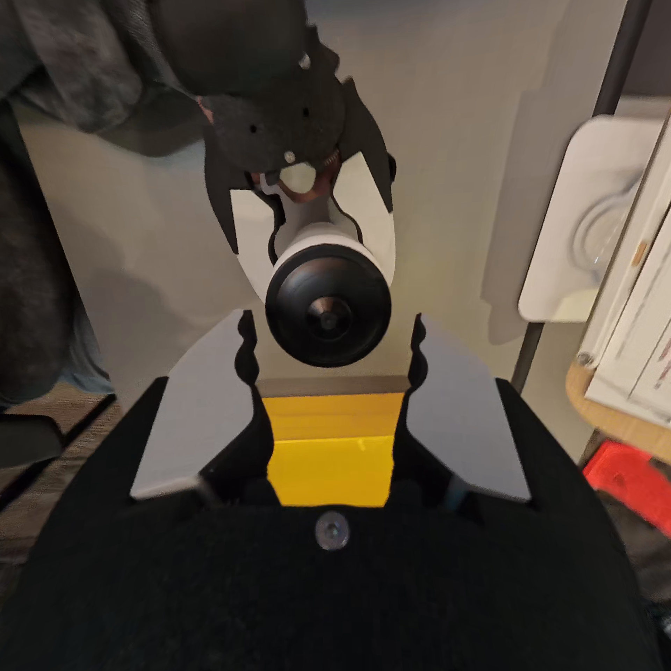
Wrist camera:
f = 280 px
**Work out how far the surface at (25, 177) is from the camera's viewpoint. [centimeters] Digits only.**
33.1

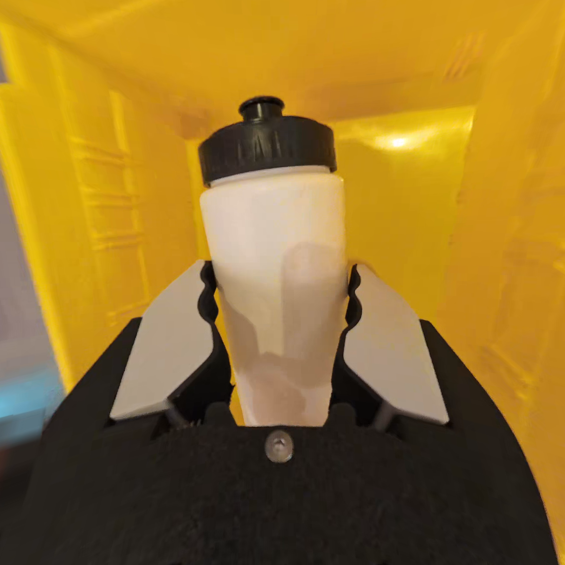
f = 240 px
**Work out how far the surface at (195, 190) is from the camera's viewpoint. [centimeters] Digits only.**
18.9

